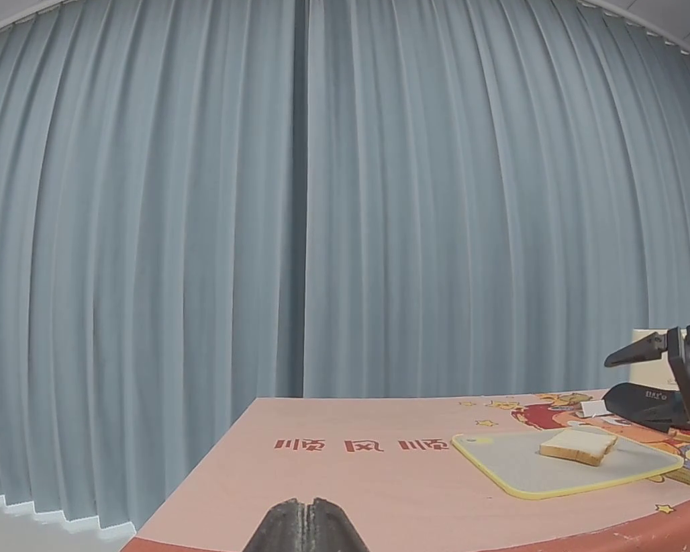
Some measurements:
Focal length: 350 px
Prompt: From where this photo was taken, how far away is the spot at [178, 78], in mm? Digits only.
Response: 1370

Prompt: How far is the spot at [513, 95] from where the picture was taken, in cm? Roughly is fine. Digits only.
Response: 150

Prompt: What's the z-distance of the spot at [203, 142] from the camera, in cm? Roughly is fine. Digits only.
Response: 133

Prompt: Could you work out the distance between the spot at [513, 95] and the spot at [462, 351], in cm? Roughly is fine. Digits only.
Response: 119

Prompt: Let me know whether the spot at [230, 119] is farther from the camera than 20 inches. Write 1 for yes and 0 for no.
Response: 1

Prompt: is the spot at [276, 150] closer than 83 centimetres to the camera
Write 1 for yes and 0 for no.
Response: 0

